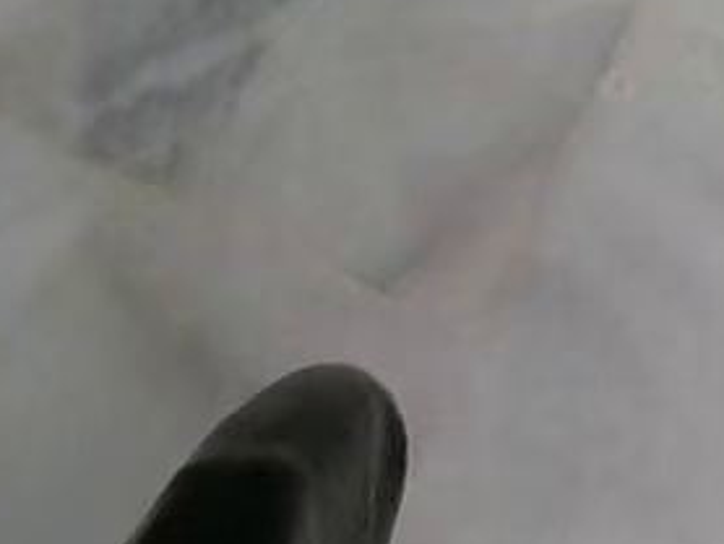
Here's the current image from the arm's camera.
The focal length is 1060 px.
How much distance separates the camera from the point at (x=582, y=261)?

About 25.0 inches

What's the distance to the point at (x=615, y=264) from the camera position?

About 24.8 inches

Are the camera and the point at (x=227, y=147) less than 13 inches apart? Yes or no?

No

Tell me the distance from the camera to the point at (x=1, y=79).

About 28.3 inches

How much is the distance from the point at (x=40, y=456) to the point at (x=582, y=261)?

About 13.9 inches

